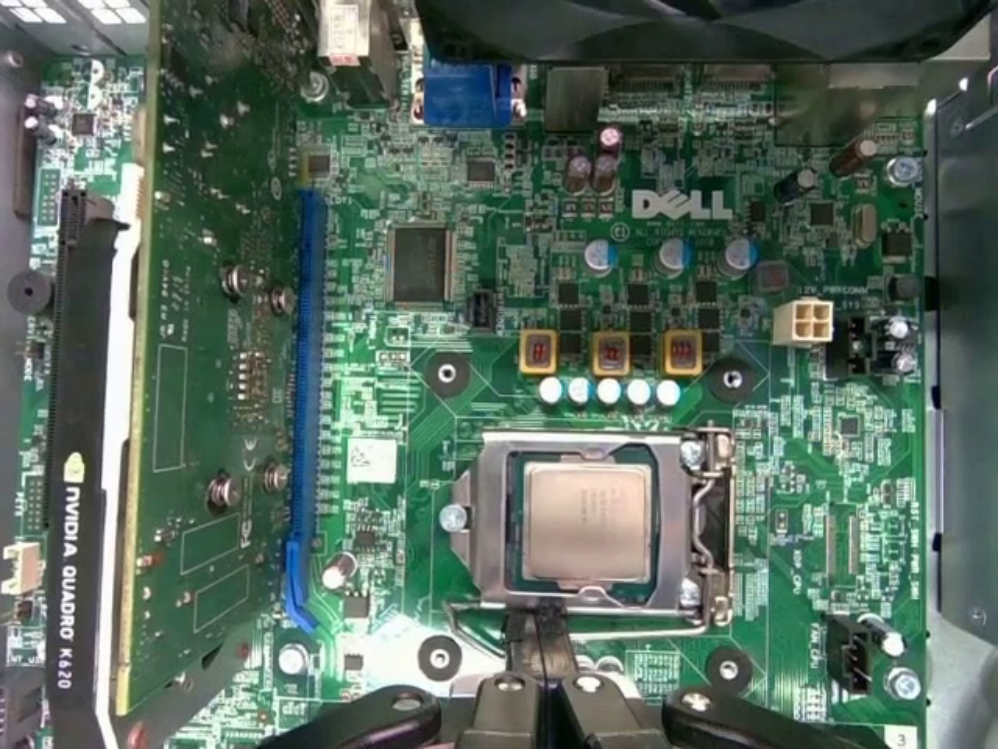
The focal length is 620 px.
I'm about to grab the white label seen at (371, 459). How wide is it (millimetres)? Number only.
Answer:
13
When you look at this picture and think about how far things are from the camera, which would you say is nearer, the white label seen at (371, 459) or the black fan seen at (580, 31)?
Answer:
black fan
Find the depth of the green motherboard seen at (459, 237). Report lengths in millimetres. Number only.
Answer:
167
